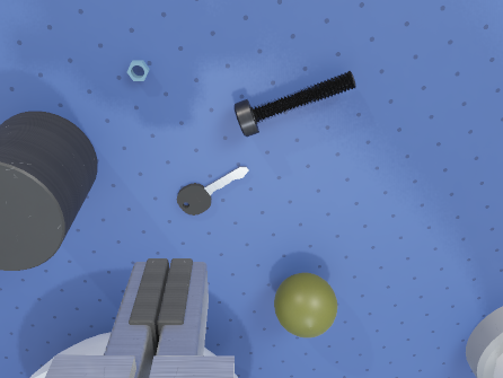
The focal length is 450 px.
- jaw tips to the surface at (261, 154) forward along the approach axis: 10.3 centimeters
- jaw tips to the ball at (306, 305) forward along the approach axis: 7.1 centimeters
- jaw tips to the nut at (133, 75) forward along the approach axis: 9.7 centimeters
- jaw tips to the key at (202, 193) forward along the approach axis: 9.9 centimeters
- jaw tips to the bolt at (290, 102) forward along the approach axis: 9.1 centimeters
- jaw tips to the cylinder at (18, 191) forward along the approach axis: 3.6 centimeters
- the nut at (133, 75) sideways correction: Left 3.0 centimeters
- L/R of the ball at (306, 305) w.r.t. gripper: Right
